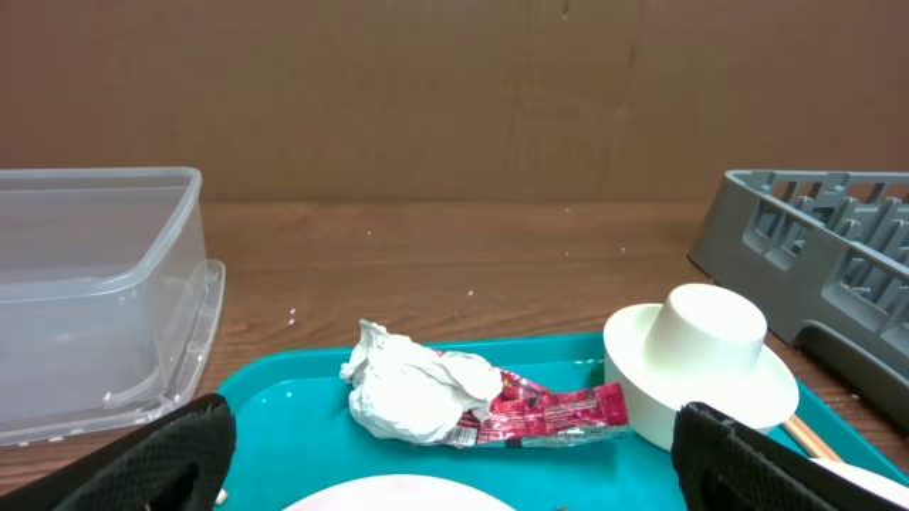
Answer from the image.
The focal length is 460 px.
What's the forward offset of the grey dish rack at (803, 240) from the fingertips along the tool axis in cm? Answer: 30.0 centimeters
gripper has to go right for the grey dish rack at (803, 240)? Answer yes or no. Answer: yes
Sideways, where's the red wrapper at (541, 418) compared to the fingertips in cm? Answer: right by 5.3 centimeters
